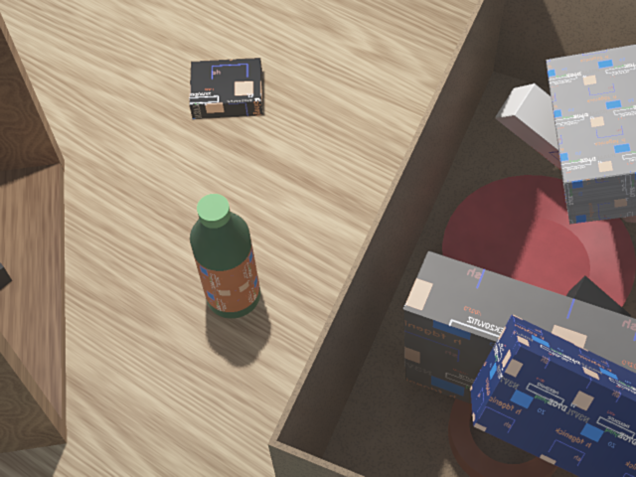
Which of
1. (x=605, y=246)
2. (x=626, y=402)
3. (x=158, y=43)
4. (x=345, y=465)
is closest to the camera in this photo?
(x=626, y=402)

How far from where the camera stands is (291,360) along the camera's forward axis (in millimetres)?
1031

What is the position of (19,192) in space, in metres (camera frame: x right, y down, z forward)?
(-0.336, -0.052, 1.132)

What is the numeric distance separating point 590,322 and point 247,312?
37.7 cm

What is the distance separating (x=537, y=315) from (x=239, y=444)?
33.0 cm

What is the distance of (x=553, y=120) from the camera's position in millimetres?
1007

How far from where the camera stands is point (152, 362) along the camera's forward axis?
1036 millimetres

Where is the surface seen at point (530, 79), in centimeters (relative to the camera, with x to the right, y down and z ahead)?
(25.3, -19.0, 120.0)

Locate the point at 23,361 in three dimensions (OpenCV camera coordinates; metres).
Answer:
(-0.300, 0.125, 1.022)

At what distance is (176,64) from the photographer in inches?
49.05

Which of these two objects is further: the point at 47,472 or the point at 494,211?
the point at 494,211

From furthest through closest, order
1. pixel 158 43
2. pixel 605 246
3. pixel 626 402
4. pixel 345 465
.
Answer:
1. pixel 158 43
2. pixel 605 246
3. pixel 345 465
4. pixel 626 402

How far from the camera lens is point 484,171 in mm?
1140

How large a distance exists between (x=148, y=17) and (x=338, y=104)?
11.22 inches

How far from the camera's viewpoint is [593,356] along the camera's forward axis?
78.1cm

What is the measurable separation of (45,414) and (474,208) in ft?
1.620

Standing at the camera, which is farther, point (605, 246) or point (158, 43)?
point (158, 43)

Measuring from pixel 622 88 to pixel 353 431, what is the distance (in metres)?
0.412

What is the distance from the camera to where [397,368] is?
101.8 centimetres

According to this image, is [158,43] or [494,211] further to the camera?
[158,43]

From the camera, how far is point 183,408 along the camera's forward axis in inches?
39.67

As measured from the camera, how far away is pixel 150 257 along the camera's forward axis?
1.101m

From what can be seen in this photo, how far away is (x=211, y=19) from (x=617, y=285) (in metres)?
0.605
